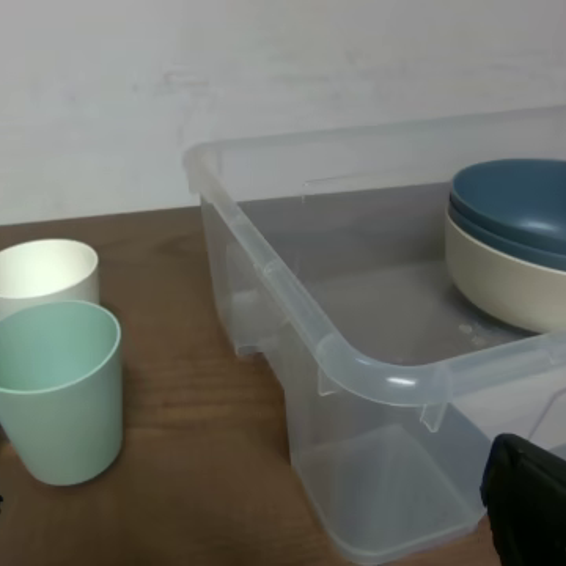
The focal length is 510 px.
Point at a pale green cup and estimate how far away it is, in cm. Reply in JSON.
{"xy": [46, 360], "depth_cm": 31.0}
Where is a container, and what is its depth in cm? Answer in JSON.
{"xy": [412, 378], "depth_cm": 16.3}
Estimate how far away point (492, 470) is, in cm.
8.2
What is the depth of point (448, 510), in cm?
23.2
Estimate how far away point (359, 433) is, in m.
0.193
